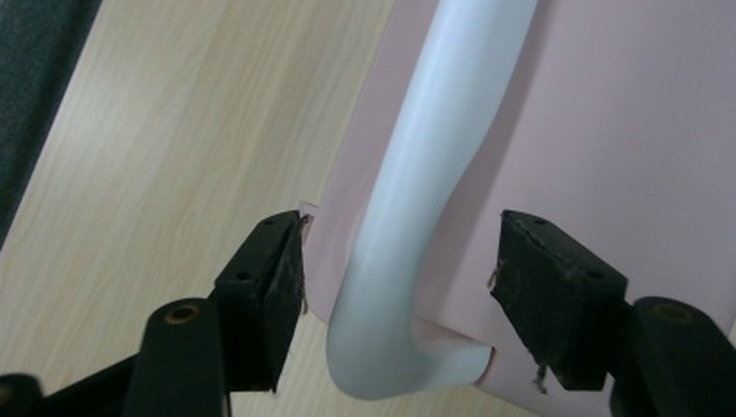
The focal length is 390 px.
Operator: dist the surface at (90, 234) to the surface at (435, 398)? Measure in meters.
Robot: 0.326 m
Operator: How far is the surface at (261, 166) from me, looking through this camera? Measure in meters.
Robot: 0.325 m
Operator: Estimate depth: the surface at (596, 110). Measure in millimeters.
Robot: 141 mm
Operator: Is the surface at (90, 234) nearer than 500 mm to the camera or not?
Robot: Yep
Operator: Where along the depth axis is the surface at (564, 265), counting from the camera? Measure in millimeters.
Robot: 75 mm
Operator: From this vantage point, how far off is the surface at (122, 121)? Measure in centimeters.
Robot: 34.8 cm
